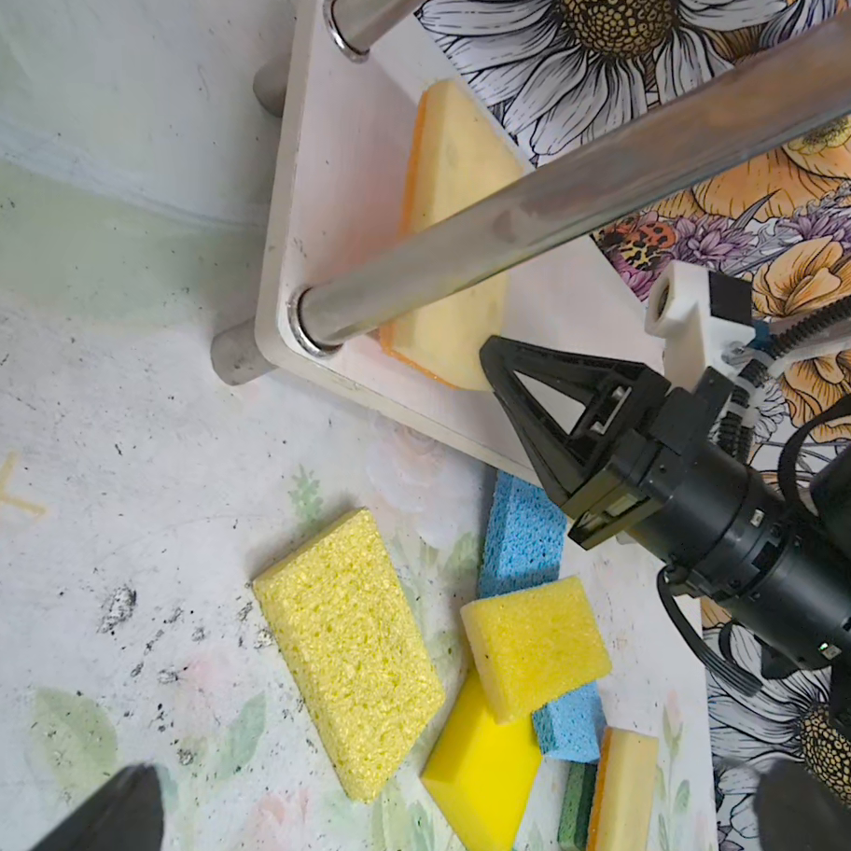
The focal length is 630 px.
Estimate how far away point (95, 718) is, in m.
0.24
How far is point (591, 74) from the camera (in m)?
0.58
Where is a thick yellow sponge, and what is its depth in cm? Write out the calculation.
Position in the image: (332, 595)
Edges: (307, 543), (405, 756)
Size in the image = √((405 - 307)² + (756 - 543)²) = 234 px
True size ≈ 12.2 cm
Distance = focal length · true size / size in the image = 630 · 12.2 / 234 = 32.8 cm
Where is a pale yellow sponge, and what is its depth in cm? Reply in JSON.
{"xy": [463, 160], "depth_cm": 28.9}
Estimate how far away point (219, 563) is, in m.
0.29
